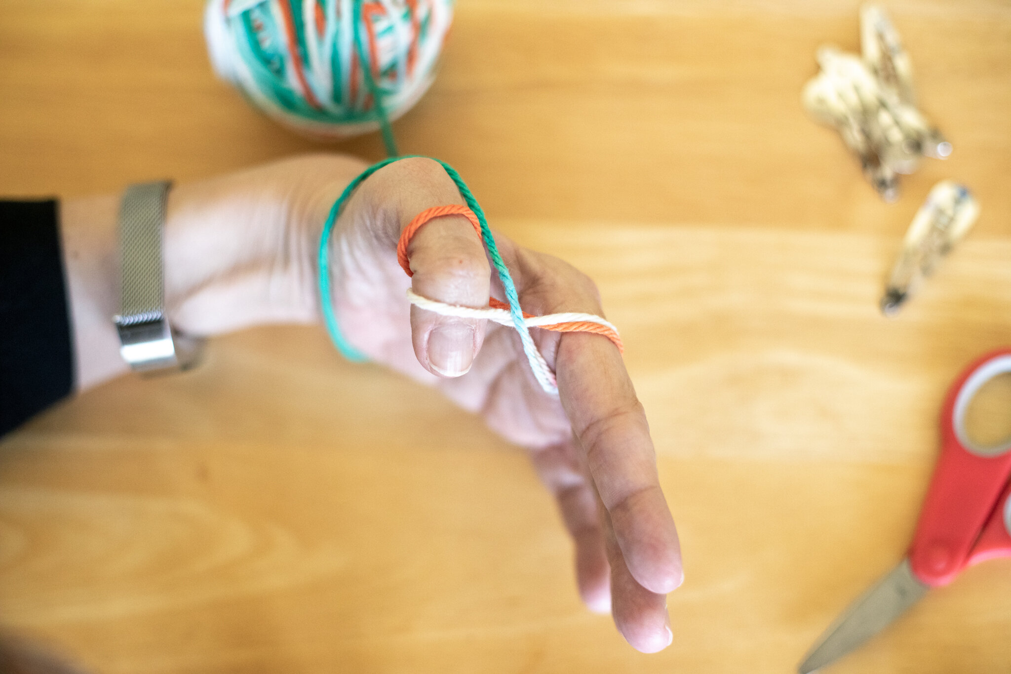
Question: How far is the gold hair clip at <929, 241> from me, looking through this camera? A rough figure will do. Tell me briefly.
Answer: Roughly 27 centimeters from the viewpoint.

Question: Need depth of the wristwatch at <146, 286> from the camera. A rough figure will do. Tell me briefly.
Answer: Looks like 24 centimeters.

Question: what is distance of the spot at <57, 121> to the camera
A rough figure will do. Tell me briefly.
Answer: Roughly 27 centimeters.

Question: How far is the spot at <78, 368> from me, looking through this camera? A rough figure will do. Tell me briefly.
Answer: Roughly 25 centimeters.

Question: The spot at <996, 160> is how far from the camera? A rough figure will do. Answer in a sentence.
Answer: The depth is 28 centimeters.

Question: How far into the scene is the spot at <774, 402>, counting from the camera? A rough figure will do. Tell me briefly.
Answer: 26 centimeters.

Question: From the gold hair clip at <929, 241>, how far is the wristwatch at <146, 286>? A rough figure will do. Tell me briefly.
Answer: Best guess: 25 centimeters.

